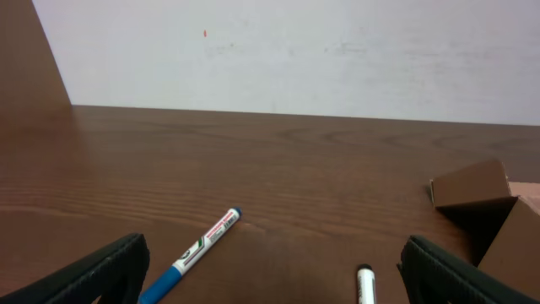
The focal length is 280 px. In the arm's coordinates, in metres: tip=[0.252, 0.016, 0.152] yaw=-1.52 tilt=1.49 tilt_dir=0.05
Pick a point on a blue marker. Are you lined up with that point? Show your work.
Blue marker: at (171, 277)
Where the gripper would land if lowered vertically: below the image
Error right in the image ~ -0.093 m
Error up in the image ~ 0.097 m
Image right, in the arm's axes = (cos(yaw), sin(yaw)) = (cos(-1.52), sin(-1.52)) = (0.051, -0.999)
Image up, in the arm's axes = (-sin(yaw), cos(yaw)) = (0.999, 0.051)
Move = error right * image right + error up * image up = -0.093 * (0.051, -0.999) + 0.097 * (0.999, 0.051) = (0.092, 0.098) m
New position = tip + move = (0.252, 0.016) + (0.092, 0.098) = (0.344, 0.114) m
Distance to move = sqrt(0.092**2 + 0.098**2) = 0.134 m
Lined up (within 0.02 m)? 0.134 >= 0.02, so no
